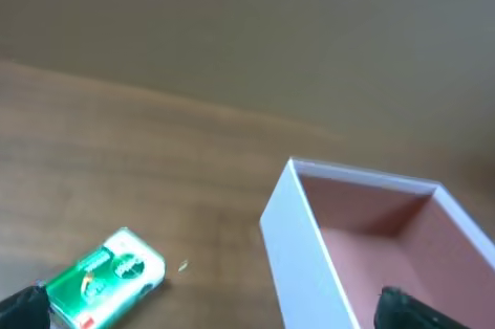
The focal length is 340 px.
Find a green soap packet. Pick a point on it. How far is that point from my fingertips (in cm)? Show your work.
Where the fingertips would meet: at (210, 303), depth ~ 9.5 cm
Green soap packet: at (95, 290), depth ~ 25.9 cm
Ahead = object depth - fingertip depth = 25.9 - 9.5 = 16.4 cm
Right of the fingertips ~ -8.9 cm
Down from the fingertips ~ 4.8 cm
Straight-line distance = sqrt(ahead**2 + right**2 + down**2) = sqrt(16.4**2 + (-8.9)**2 + 4.8**2) = 19.3 cm
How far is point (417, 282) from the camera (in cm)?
39.1
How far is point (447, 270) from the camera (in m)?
0.361
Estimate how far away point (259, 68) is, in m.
0.578
